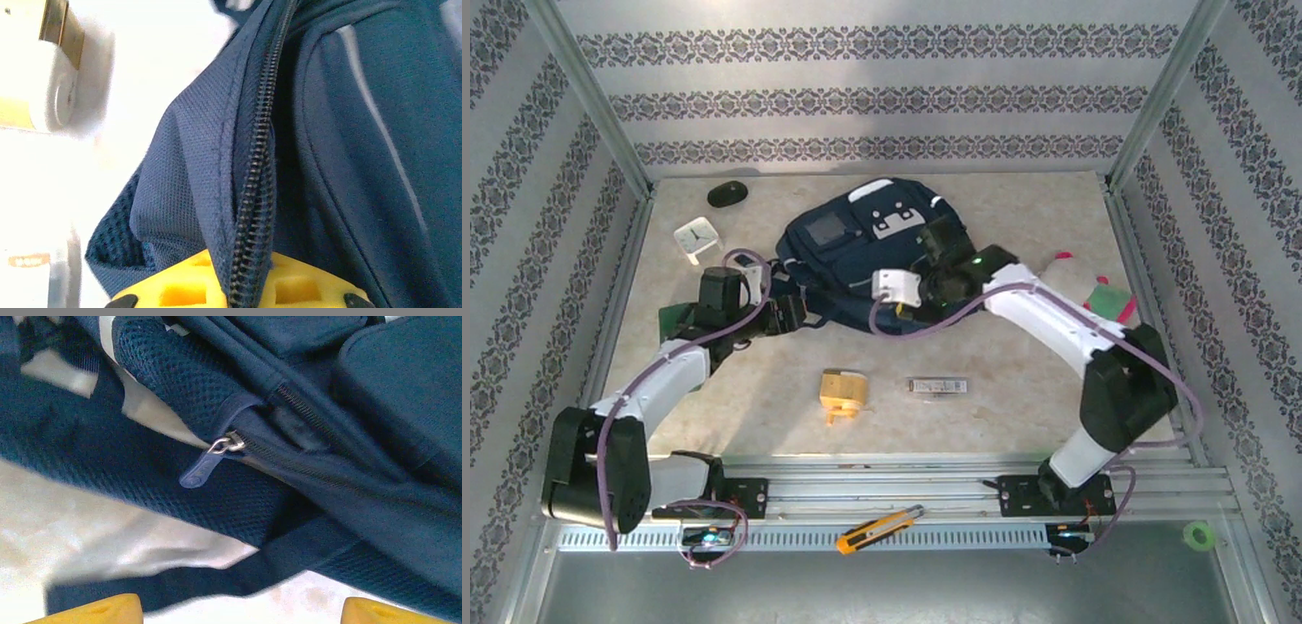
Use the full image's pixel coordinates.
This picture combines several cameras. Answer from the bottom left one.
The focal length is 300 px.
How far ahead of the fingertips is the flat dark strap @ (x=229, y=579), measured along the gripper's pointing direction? approximately 7.5 cm
